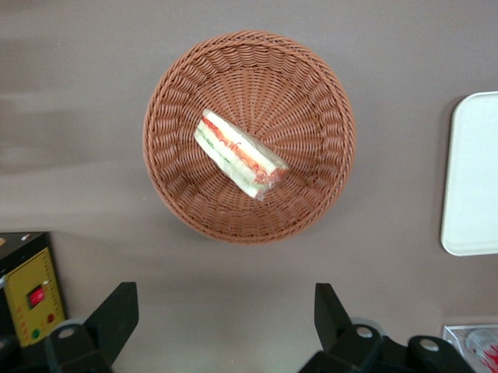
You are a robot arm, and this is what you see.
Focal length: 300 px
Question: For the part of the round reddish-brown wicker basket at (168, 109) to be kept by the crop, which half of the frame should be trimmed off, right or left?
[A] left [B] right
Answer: [B]

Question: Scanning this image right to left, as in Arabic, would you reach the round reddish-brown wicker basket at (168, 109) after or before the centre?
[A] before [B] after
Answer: [B]

